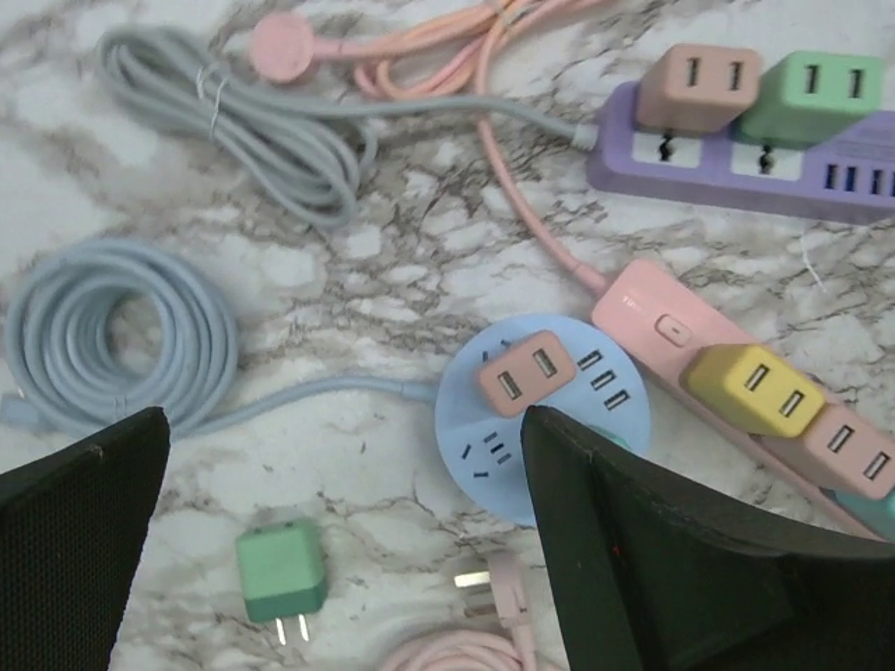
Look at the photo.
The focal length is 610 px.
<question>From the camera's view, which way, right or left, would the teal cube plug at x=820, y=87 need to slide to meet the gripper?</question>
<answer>left</answer>
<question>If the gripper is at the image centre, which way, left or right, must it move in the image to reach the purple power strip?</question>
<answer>right</answer>
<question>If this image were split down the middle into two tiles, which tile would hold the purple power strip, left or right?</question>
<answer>right</answer>
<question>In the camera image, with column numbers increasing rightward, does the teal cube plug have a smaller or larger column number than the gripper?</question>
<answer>larger</answer>
